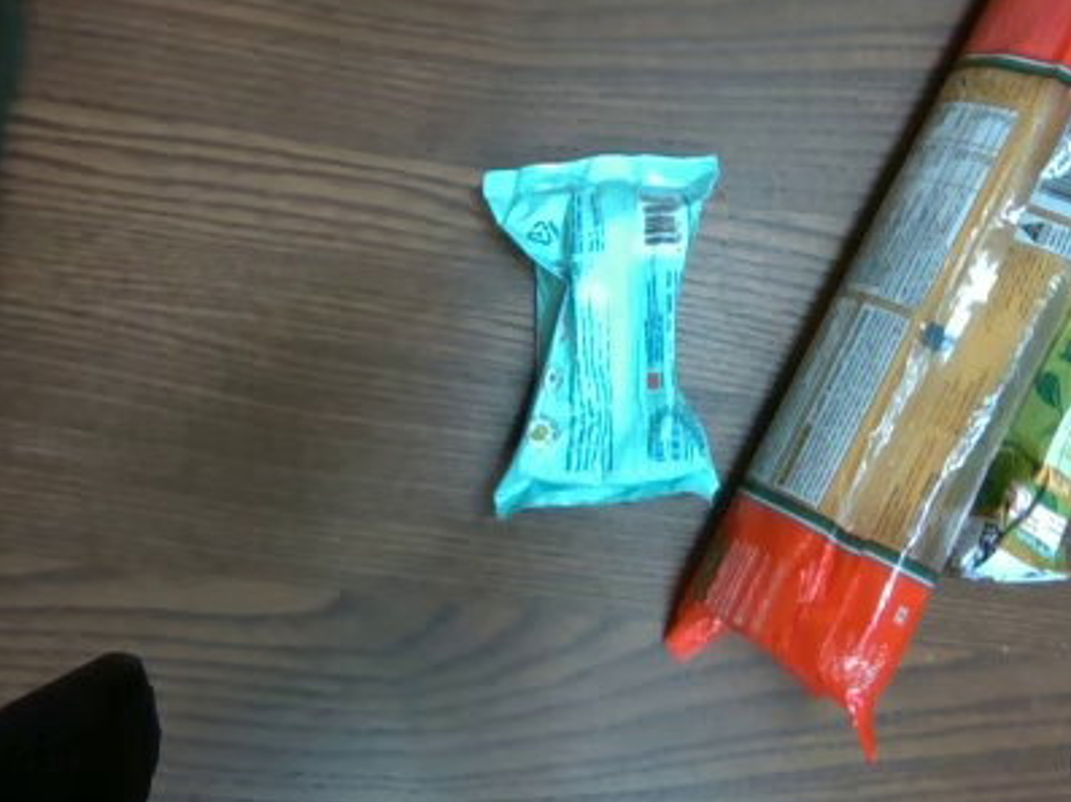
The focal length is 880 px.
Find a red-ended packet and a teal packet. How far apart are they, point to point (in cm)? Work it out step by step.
Red-ended packet: pixel (834, 538), depth ≈ 29.8 cm
Teal packet: pixel (594, 214), depth ≈ 30.3 cm
Difference across the image ≈ 13.8 cm
Depth difference = 30.3 − 29.8 = 0.5 cm
Total distance = √(difference across the image² + depth difference²) = √(13.8² + 0.5²) = 13.8 cm
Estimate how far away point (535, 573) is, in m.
0.334
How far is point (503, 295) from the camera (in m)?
0.331
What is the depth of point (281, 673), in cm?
32.4
